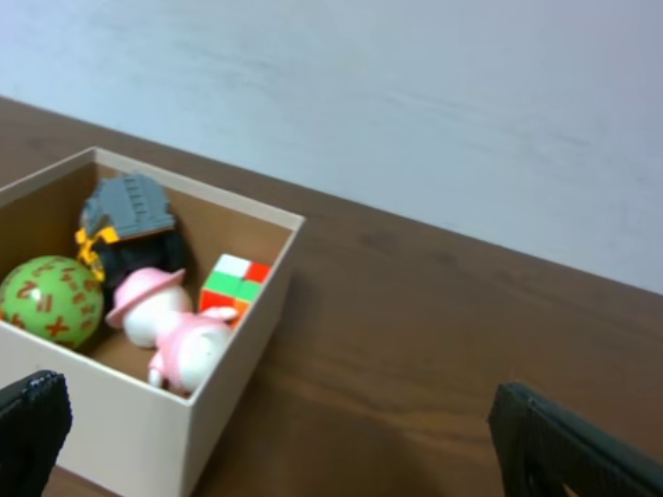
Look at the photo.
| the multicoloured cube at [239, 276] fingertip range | 0.24 m |
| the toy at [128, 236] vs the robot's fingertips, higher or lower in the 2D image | Higher |
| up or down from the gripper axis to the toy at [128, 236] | Down |
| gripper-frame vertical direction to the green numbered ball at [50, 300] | Down |
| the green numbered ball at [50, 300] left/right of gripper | Left |
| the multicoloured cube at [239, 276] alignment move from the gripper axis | Left: 0.03 m; down: 0.09 m |
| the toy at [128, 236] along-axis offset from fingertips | 0.20 m |
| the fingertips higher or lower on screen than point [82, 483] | Higher |
